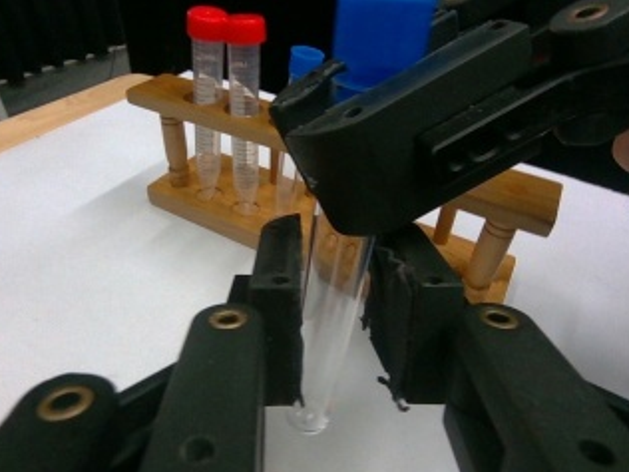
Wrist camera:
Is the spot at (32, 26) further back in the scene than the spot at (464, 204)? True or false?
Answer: True
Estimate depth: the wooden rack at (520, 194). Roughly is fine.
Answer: Its depth is about 192 millimeters.
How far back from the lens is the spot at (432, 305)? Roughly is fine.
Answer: 72 millimeters or so.
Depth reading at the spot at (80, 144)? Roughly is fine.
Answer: It's roughly 366 millimeters from the lens.
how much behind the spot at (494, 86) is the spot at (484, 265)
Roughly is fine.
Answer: Roughly 146 millimeters.
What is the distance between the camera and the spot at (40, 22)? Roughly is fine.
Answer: That's 1910 millimeters.
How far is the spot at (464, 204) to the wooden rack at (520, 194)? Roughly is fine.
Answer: Roughly 25 millimeters in a straight line.
